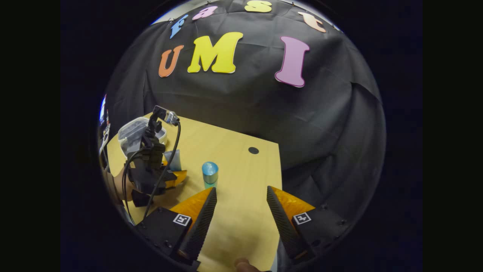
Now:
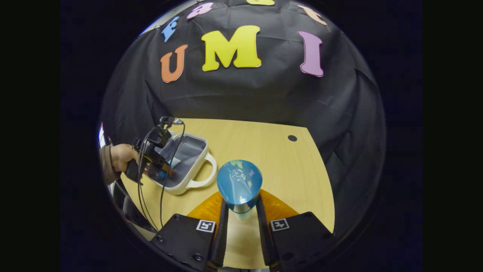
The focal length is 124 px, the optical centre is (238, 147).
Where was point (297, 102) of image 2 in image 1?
[269, 113]
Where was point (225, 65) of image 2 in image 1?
[205, 69]
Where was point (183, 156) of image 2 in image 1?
hidden
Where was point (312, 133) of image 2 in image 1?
[283, 150]
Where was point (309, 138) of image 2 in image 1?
[275, 154]
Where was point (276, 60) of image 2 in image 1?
[250, 66]
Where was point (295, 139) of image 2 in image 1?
[256, 152]
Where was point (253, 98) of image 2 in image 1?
[224, 104]
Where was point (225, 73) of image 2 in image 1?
[203, 76]
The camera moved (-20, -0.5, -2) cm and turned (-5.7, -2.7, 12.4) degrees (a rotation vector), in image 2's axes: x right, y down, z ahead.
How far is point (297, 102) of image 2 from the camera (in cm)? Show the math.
In image 1: (269, 113)
Lens distortion: too large to triangulate
Depth ≈ 62.0 cm
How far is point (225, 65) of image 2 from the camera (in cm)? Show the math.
In image 1: (205, 69)
Lens distortion: too large to triangulate
Depth ≈ 54.4 cm
